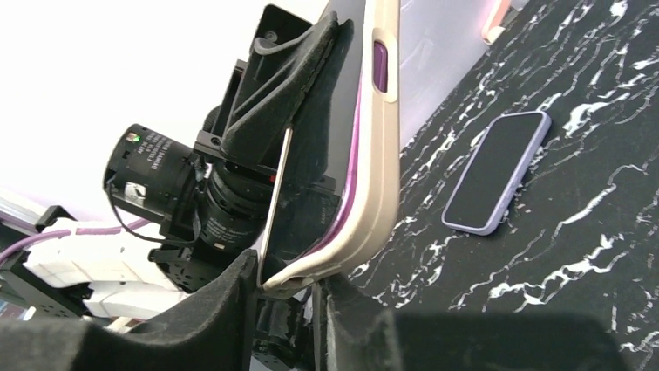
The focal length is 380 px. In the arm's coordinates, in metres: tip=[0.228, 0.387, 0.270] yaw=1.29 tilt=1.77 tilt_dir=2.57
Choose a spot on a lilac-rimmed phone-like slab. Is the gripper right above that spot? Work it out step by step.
Lilac-rimmed phone-like slab: pixel (497, 170)
Where the gripper would land: below the image
Error right in the image ≈ 0.071 m
Error up in the image ≈ 0.263 m
Image right, in the arm's axes = (cos(yaw), sin(yaw)) = (cos(1.29), sin(1.29)) = (0.277, 0.961)
Image up, in the arm's axes = (-sin(yaw), cos(yaw)) = (-0.961, 0.277)
Move = error right * image right + error up * image up = 0.071 * (0.277, 0.961) + 0.263 * (-0.961, 0.277) = (-0.233, 0.141) m
Target = tip + move = (0.228, 0.387) + (-0.233, 0.141) = (-0.005, 0.528) m
Distance to move = sqrt((-0.233)^2 + 0.141^2) = 0.272 m
Lined up (within 0.02 m)? 0.272 >= 0.02, so no
